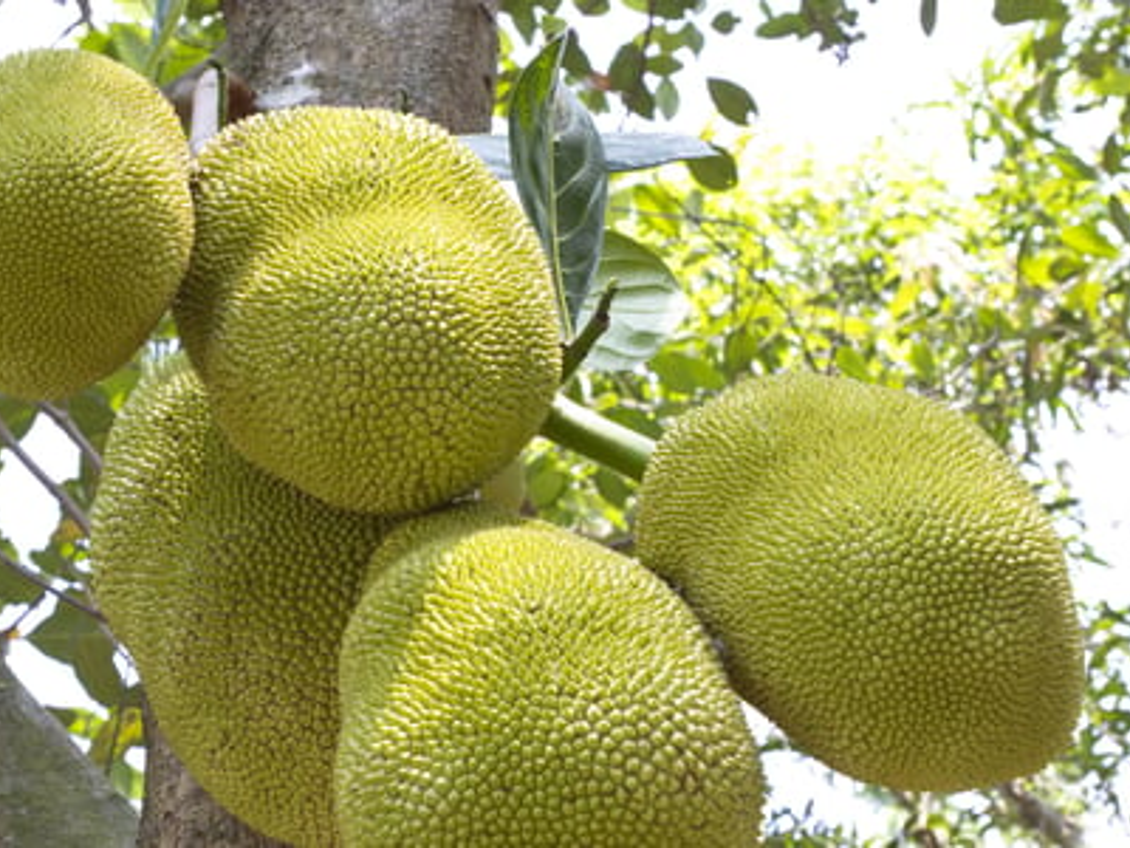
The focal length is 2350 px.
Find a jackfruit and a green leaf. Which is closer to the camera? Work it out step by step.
Jackfruit: at (868, 578), depth: about 130.8 cm
Green leaf: at (560, 173), depth: about 152.1 cm
Compare the depths: 130.8 < 152.1
Closer to the camera: jackfruit
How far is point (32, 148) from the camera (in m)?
1.370
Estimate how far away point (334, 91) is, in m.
1.680
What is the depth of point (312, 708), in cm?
139.1
